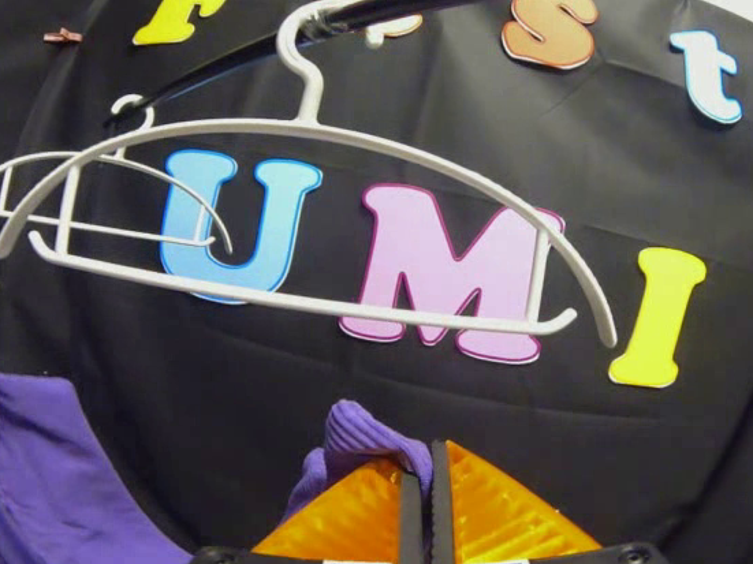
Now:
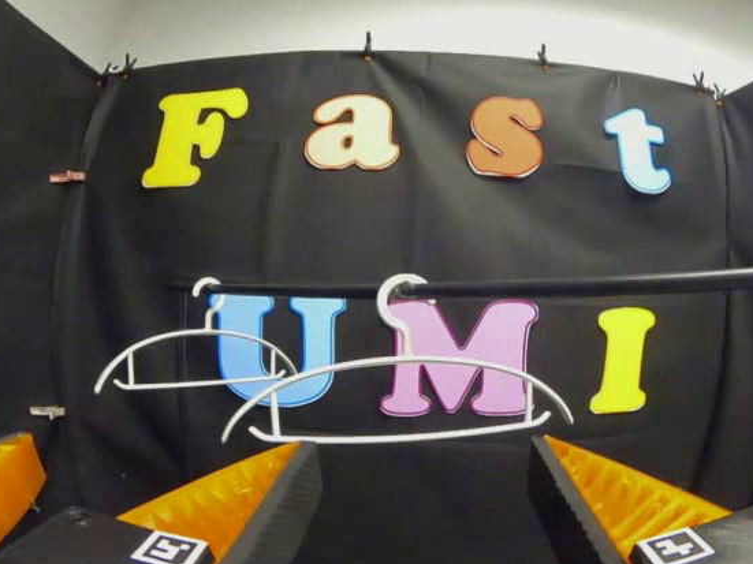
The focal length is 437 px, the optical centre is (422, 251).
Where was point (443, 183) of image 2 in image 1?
[468, 60]
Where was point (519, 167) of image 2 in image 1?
[564, 58]
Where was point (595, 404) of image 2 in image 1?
[615, 370]
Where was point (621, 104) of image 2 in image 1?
[690, 24]
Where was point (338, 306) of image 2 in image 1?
[312, 181]
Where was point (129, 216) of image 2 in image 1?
[111, 75]
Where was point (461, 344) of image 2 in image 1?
[457, 254]
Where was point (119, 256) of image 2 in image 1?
[89, 118]
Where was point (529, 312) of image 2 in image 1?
[553, 227]
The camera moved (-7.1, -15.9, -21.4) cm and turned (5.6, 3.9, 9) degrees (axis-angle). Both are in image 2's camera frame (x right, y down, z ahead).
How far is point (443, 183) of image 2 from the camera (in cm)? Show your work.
Same point in image 1: (468, 60)
Lens distortion: too large to triangulate
Depth by eye ≈ 101.0 cm
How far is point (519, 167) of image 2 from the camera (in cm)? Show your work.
Same point in image 1: (564, 58)
Lens distortion: too large to triangulate
Depth by eye ≈ 103.0 cm
